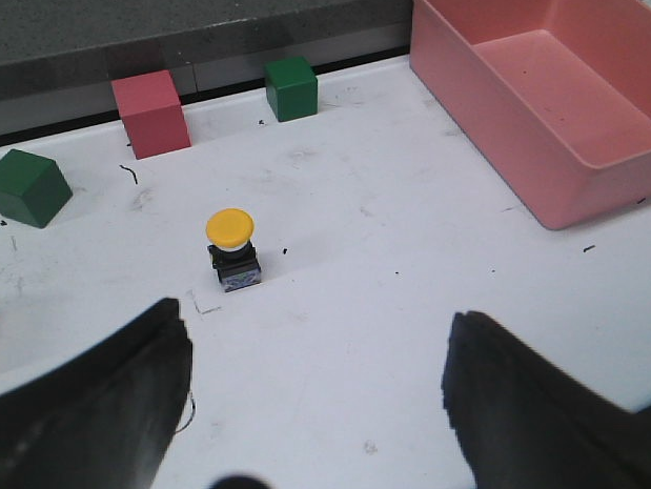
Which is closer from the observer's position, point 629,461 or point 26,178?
point 629,461

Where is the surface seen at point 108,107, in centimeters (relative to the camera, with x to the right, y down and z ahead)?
(-24.2, -15.3, 57.6)

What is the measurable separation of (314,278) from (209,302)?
9.5 cm

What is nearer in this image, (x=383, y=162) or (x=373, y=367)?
(x=373, y=367)

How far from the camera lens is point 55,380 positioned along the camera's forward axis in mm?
78

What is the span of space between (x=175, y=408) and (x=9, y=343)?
0.398 metres

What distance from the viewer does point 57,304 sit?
0.449 m

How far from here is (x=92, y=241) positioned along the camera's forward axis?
488 mm

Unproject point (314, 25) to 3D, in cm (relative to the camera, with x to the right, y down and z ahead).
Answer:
(-1.2, -24.9, 58.0)

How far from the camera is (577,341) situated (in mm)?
441

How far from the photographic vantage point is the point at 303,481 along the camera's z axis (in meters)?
0.373

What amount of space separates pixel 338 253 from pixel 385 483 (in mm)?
197

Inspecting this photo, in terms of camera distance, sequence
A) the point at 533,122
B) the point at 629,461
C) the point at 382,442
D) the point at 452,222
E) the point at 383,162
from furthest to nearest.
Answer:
1. the point at 383,162
2. the point at 452,222
3. the point at 533,122
4. the point at 382,442
5. the point at 629,461

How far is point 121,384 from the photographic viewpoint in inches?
3.27

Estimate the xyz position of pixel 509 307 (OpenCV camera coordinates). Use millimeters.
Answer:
(162, 55, 459)

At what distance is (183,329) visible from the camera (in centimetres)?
10.7

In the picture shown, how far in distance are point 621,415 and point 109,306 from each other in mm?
440

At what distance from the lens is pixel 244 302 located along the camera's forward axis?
17.92 inches

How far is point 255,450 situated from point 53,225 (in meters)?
0.291

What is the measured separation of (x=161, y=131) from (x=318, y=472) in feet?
1.175

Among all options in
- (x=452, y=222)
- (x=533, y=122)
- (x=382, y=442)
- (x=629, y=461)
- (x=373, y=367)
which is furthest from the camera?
(x=452, y=222)

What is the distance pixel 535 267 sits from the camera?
48.3 cm

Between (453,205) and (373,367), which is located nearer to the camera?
(373,367)
